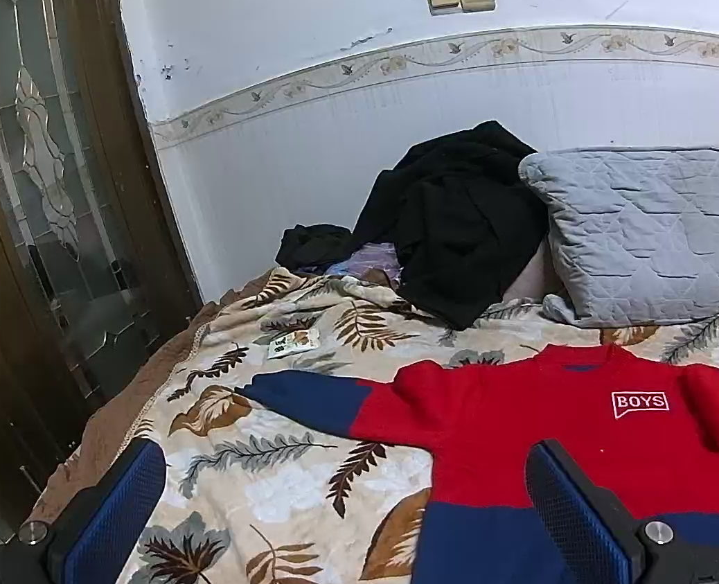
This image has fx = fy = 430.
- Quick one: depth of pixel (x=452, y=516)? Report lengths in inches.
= 15.6
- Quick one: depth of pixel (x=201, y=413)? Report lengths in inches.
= 25.2
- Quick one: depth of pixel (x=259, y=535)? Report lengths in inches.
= 16.1
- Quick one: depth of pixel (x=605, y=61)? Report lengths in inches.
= 33.2
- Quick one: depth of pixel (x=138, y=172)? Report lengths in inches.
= 47.7
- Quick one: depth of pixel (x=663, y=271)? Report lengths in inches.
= 23.9
